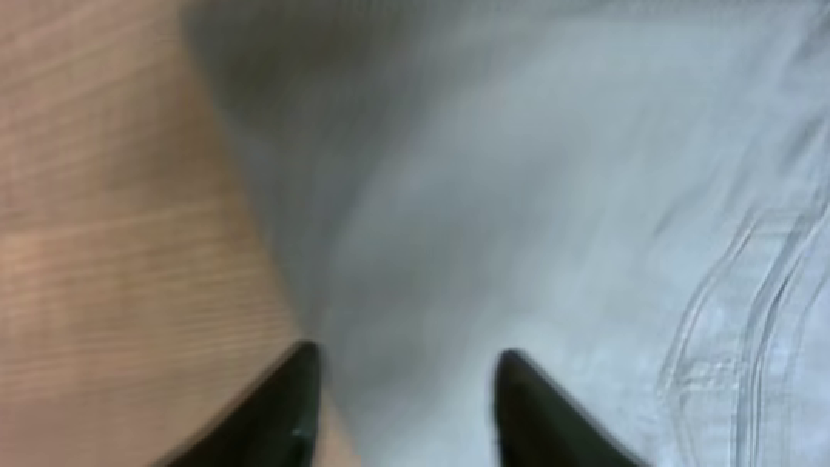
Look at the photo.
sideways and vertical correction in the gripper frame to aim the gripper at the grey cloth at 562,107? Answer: right 2.0 inches / up 1.0 inches
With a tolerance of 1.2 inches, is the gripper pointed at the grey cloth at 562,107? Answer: no
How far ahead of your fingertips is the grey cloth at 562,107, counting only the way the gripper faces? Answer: 3.5 inches
